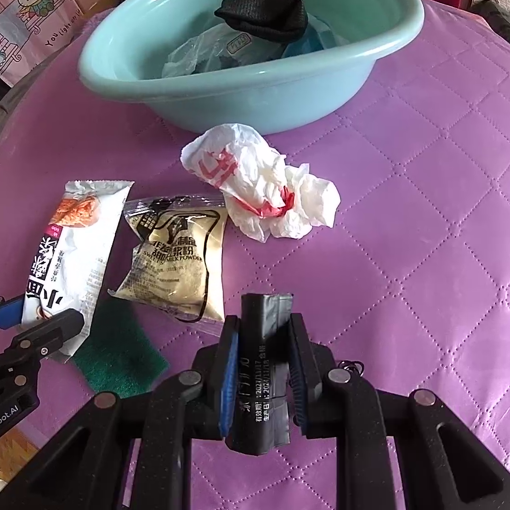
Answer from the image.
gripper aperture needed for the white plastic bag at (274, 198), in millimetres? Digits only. 48
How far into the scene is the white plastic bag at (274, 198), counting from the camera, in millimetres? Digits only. 150
